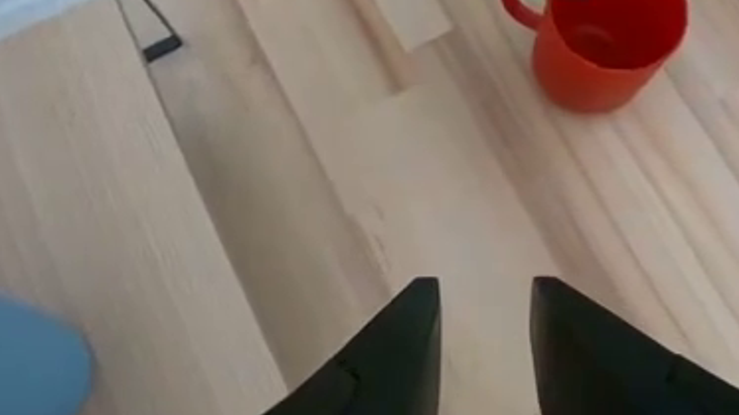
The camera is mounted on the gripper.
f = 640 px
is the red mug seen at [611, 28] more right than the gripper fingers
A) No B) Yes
B
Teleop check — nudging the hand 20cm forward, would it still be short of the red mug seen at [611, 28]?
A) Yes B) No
A
